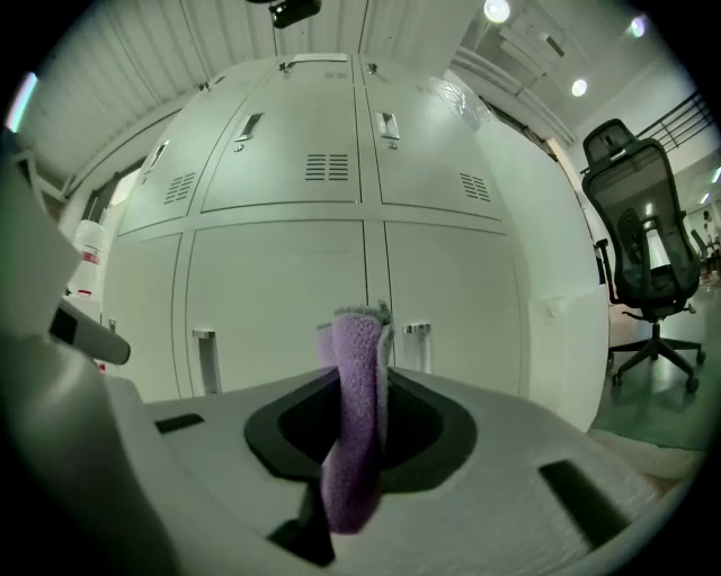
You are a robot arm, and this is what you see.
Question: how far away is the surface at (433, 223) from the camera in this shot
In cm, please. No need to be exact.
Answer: roughly 25 centimeters

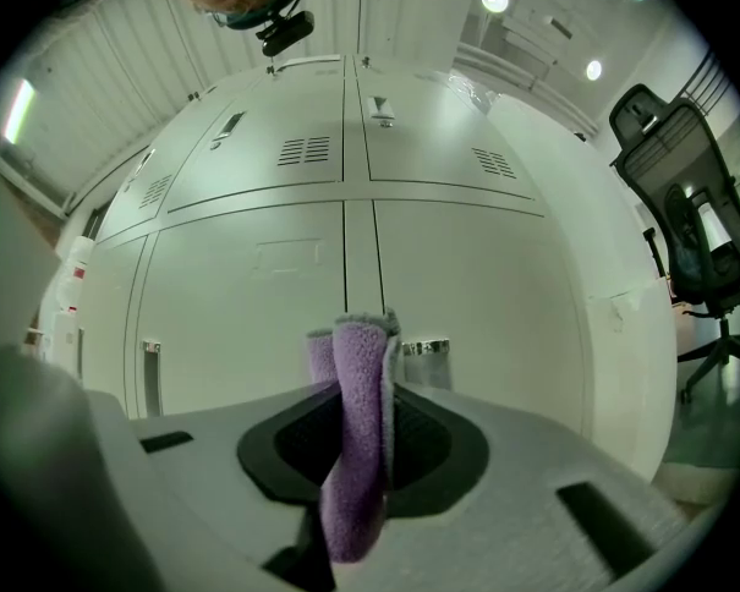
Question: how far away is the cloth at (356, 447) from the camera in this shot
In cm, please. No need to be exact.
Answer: roughly 9 centimeters

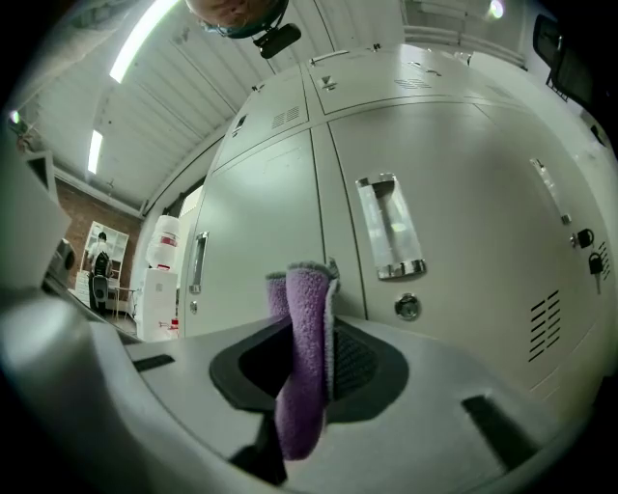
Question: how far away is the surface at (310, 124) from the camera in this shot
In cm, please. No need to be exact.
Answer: roughly 21 centimeters

